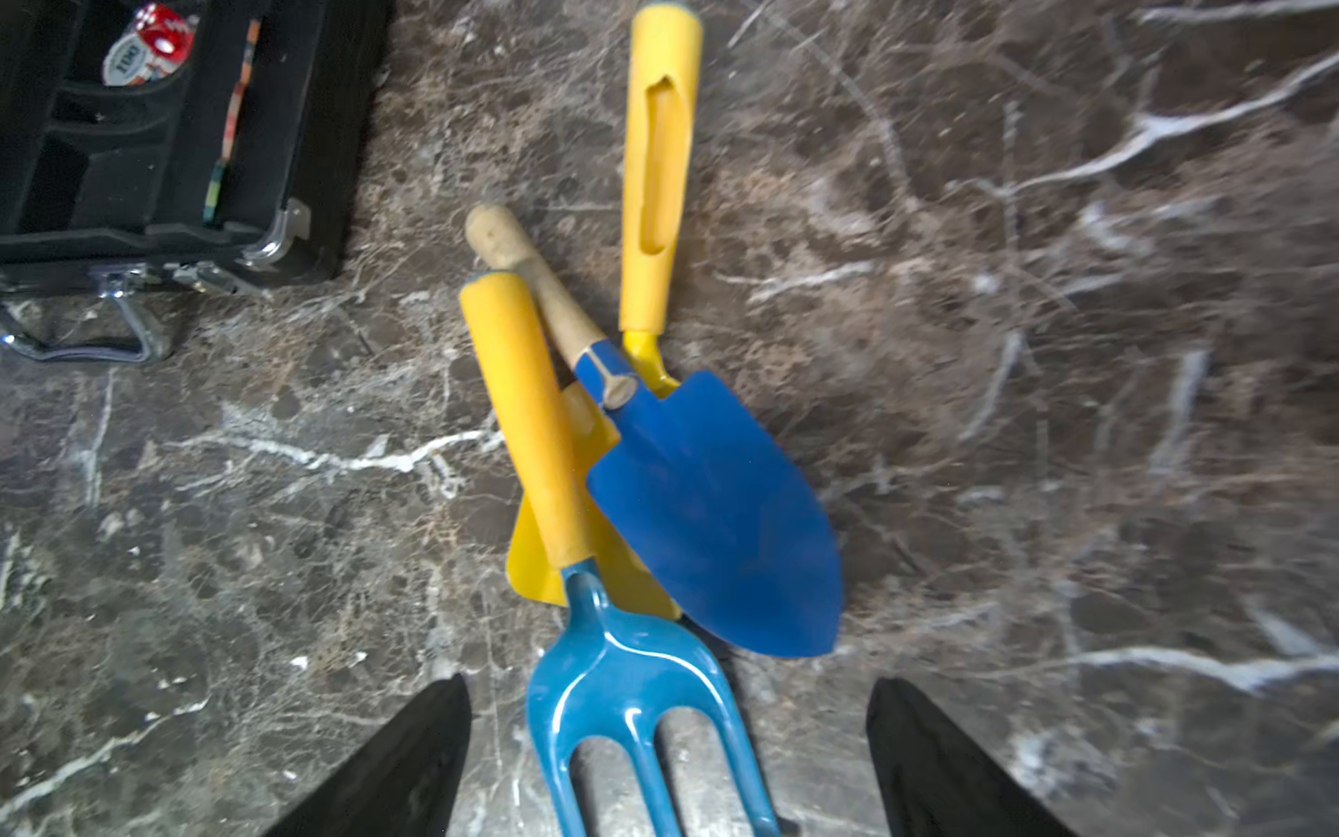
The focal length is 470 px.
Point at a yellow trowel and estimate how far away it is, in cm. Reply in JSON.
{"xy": [657, 167], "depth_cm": 17.0}
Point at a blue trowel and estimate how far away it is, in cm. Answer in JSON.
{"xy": [717, 521], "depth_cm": 16.0}
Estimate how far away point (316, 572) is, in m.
0.21
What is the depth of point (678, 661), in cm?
15.9
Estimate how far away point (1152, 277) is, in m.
0.17
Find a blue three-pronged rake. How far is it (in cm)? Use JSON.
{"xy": [623, 673], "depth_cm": 16.0}
